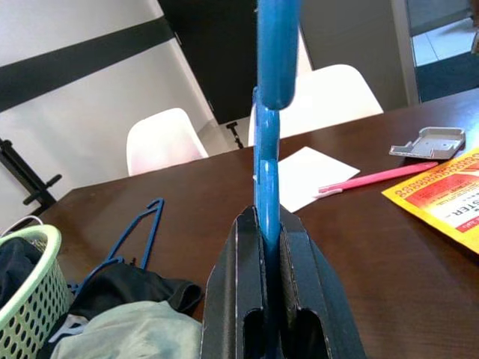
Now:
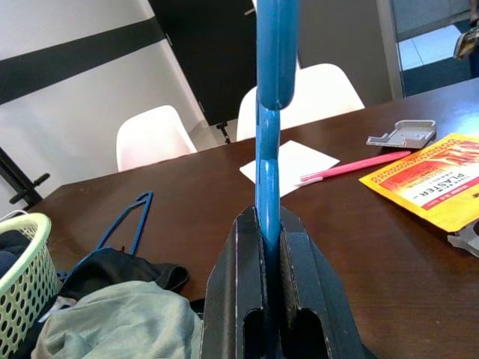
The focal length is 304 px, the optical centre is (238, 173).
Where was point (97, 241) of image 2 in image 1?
[108, 251]
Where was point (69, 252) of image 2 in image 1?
[81, 261]
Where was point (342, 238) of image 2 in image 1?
[366, 259]
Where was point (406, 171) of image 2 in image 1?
[434, 185]
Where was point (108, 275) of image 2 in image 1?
[119, 291]
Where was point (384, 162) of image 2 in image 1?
[409, 174]
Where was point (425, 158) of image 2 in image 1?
[455, 170]
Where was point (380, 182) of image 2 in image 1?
[406, 196]
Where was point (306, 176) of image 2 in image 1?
[324, 188]
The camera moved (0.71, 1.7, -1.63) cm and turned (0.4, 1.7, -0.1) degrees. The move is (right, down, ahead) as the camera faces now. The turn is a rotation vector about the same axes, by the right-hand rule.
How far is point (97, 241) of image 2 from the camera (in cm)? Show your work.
In image 1: (108, 251)
Lens distortion: small
With the camera's turn undone = (108, 251) rotated by (-0.4, -1.7, 0.1) degrees = (97, 254)
Parallax in y = 254 - 241 = 13 px
Pixels from centre = 254 - 173 = 81 px
Depth = (focal length * move down - pixels from centre * move ahead) / parallax = (304 * 1.7 - 81 * (-1.63)) / 13 = (516.8 - (-132.03)) / 13 = 648.83 / 13 = 49.9 cm
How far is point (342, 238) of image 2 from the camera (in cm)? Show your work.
In image 1: (366, 259)
Lens distortion: small
With the camera's turn undone = (366, 259) rotated by (-0.4, -1.7, 0.1) degrees = (356, 260)
Parallax in y = 260 - 238 = 22 px
Pixels from centre = 260 - 173 = 87 px
Depth = (focal length * move down - pixels from centre * move ahead) / parallax = (304 * 1.7 - 87 * (-1.63)) / 22 = (516.8 - (-141.81)) / 22 = 658.61 / 22 = 29.9 cm
